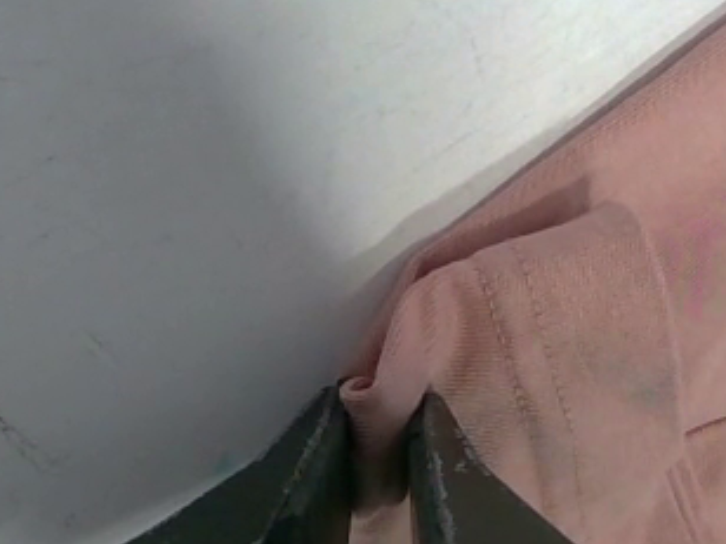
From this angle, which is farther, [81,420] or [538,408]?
[538,408]

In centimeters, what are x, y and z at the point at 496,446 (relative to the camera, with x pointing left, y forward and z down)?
(-2.3, 15.9, 3.0)

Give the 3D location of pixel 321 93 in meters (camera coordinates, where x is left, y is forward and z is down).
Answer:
(0.006, 0.129, -0.025)

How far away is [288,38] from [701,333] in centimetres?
11.0

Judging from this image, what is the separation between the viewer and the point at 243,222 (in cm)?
13.1

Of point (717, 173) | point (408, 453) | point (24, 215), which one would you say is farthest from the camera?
point (717, 173)

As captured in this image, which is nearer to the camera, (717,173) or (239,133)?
(239,133)

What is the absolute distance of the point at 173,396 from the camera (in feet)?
0.446

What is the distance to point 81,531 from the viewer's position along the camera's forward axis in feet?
0.450

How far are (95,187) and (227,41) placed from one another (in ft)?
0.082

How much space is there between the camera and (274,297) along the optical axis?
138 millimetres

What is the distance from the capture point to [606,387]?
0.164m

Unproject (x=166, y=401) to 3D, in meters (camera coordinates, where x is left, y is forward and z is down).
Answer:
(0.029, 0.136, 0.019)

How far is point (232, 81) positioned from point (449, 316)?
0.051 m

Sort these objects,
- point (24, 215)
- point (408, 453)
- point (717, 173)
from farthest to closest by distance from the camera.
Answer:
point (717, 173) → point (408, 453) → point (24, 215)

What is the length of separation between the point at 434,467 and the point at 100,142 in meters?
0.057

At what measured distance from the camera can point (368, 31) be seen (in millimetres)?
128

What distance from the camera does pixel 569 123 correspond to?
153mm

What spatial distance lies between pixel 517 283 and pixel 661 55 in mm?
48

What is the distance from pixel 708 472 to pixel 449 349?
3.88 inches

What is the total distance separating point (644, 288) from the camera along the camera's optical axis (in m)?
0.164

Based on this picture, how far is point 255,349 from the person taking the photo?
140 millimetres
